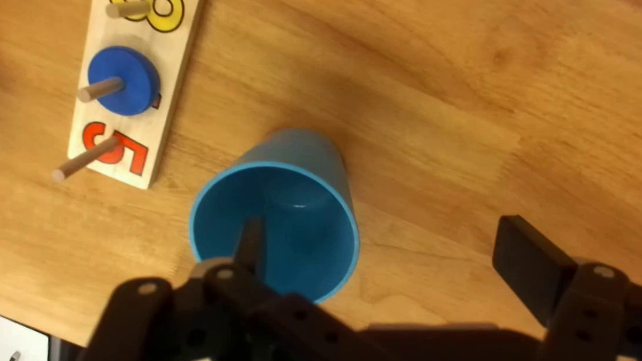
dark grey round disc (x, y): no dark grey round disc in view
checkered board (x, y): not visible
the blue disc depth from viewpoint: 234 mm
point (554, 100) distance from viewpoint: 237 mm
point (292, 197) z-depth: 274 mm
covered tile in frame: false
